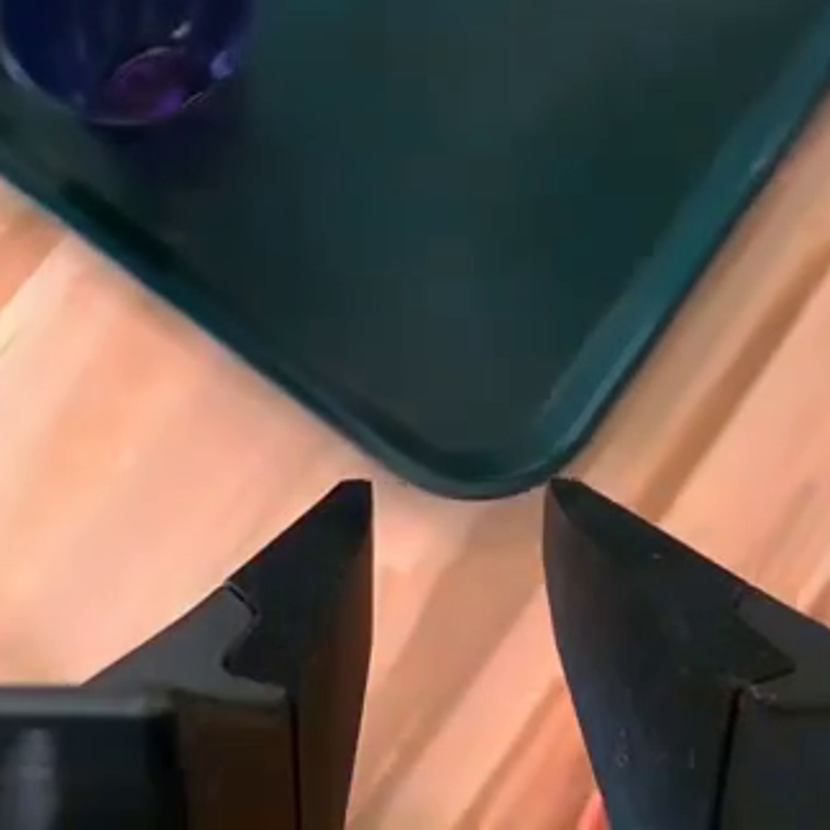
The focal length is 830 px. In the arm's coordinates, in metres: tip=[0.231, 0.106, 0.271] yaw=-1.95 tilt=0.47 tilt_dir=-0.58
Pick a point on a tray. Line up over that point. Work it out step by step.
Tray: pixel (536, 78)
Going straight down, the gripper lands at: (356, 485)
Offset right in the image ≈ 0.090 m
Offset up in the image ≈ 0.202 m
Image right, in the arm's axes = (cos(yaw), sin(yaw)) = (cos(-1.95), sin(-1.95)) = (-0.370, -0.929)
Image up, in the arm's axes = (-sin(yaw), cos(yaw)) = (0.929, -0.370)
Move = offset right × image right + offset up × image up = 0.090 × (-0.370, -0.929) + 0.202 × (0.929, -0.370) = (0.154, -0.158) m
New position = tip + move = (0.231, 0.106) + (0.154, -0.158) = (0.385, -0.052) m
Length of the move = √(0.154² + (-0.158)²) = 0.221 m
Already lined up (within 0.02 m)? 0.221 ≥ 0.02, so no
